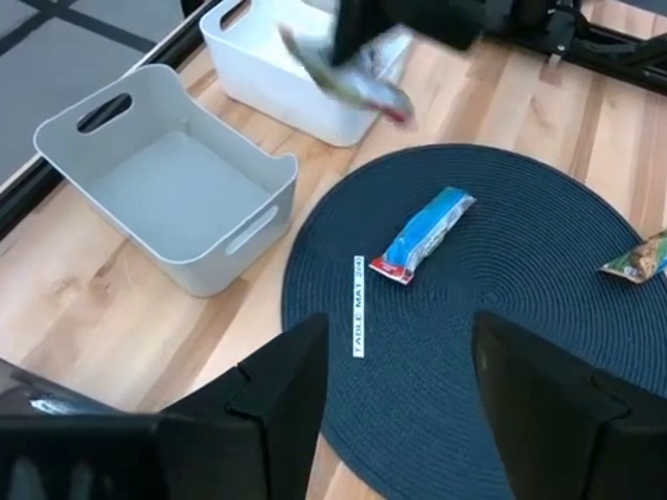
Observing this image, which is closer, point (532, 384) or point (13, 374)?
point (532, 384)

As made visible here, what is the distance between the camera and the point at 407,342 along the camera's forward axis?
39.2 cm

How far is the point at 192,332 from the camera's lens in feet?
1.29

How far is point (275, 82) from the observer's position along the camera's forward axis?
18.22 inches

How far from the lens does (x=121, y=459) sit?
0.04 meters

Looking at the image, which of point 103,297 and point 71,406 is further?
point 103,297

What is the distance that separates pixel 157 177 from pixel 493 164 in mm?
360

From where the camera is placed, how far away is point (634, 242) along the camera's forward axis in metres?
0.45

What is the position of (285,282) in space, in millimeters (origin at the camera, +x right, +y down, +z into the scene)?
(-43, 30, 418)

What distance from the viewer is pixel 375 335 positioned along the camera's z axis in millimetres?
395

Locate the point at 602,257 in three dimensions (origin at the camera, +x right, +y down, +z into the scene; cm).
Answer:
(27.5, 0.8, 44.1)

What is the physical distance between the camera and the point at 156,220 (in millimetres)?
442

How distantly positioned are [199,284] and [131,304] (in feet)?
0.24

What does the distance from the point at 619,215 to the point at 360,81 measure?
12.79 inches

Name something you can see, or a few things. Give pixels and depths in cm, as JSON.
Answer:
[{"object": "grey bin", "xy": [173, 175], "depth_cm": 46.9}, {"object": "white bin", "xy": [263, 90], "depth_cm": 48.4}]

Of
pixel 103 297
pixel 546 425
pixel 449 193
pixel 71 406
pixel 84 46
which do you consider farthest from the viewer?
pixel 84 46

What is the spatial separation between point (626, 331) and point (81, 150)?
1.742ft

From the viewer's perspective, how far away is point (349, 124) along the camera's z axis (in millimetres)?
462
